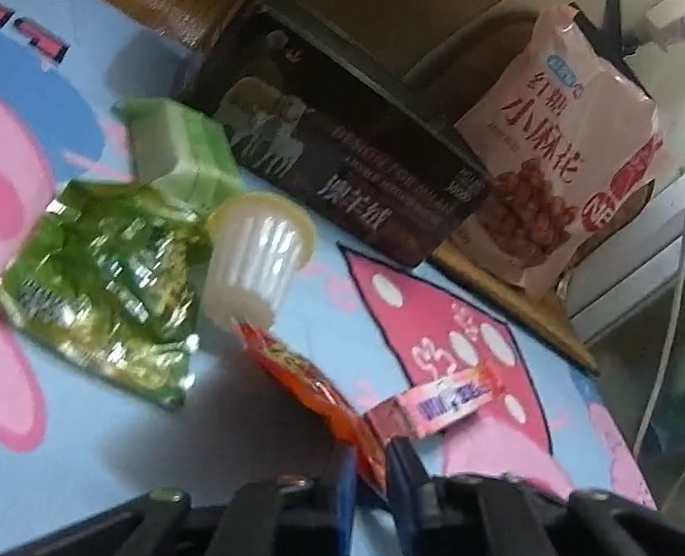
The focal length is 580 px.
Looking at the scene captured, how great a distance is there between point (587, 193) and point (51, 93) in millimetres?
457

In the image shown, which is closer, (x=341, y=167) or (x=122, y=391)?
(x=122, y=391)

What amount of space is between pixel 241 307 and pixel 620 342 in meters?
0.676

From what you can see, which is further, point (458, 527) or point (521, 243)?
point (521, 243)

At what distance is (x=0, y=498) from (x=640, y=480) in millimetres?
559

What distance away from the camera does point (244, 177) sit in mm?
321

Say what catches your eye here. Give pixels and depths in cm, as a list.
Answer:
- green packet [105, 284]: 18.1 cm

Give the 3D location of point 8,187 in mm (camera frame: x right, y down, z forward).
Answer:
(-122, -35, 182)

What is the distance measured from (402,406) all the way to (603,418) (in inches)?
15.48

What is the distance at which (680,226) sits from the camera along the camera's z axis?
68.1 cm

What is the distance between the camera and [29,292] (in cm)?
15.8

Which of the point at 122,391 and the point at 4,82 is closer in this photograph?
the point at 122,391

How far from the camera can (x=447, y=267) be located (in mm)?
450

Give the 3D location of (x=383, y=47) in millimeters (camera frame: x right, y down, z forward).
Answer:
(33, -204, 477)

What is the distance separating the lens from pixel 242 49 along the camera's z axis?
0.283 metres

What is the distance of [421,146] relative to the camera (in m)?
0.337

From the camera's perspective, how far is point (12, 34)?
24.1 centimetres

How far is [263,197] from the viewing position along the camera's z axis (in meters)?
0.230
